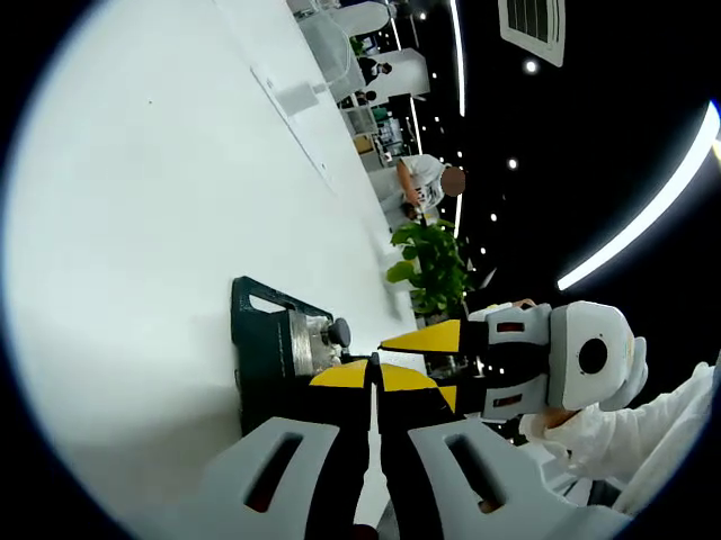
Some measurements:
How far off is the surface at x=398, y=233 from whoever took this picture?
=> 74.9 centimetres
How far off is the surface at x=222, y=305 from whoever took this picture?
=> 12.5 centimetres
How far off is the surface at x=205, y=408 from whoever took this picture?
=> 8.4 centimetres
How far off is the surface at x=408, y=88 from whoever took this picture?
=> 477.7 centimetres
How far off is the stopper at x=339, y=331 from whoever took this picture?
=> 13.6 centimetres
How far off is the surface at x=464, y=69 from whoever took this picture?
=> 322.0 centimetres
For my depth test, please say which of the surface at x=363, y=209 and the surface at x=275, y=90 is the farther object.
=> The surface at x=363, y=209
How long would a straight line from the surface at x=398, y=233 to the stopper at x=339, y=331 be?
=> 63.7 centimetres
